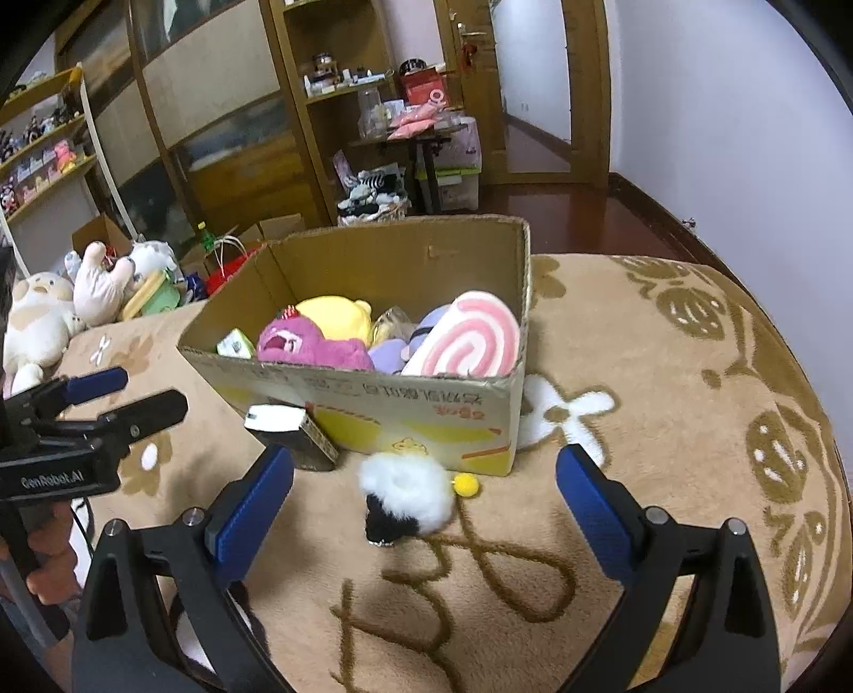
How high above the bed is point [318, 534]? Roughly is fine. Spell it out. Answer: zero millimetres
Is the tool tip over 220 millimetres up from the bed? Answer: no
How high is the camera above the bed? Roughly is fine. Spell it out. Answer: two hundred thirteen millimetres
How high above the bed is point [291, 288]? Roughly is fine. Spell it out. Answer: forty-six millimetres
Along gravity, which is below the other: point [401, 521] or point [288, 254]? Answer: point [401, 521]
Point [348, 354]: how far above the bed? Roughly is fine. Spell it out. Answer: sixty-nine millimetres
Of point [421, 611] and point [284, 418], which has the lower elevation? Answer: point [421, 611]
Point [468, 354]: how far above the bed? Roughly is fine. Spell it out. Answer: eighty millimetres
